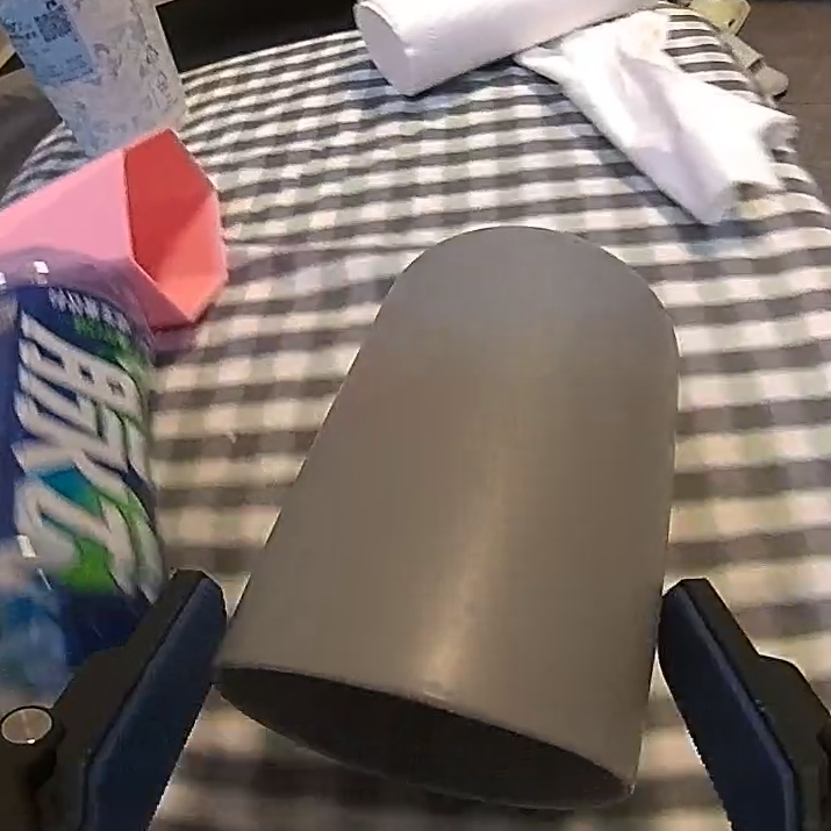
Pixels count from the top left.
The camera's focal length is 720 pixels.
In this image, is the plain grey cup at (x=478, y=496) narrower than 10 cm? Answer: yes
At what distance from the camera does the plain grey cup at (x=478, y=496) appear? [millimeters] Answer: 102 mm
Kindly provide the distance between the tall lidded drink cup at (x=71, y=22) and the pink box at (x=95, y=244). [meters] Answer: 0.155 m
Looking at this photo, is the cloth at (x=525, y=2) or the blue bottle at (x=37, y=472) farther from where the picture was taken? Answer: the cloth
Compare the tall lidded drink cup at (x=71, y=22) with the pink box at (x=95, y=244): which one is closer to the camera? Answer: the pink box
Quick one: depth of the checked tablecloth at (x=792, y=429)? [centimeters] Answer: 17.6 cm
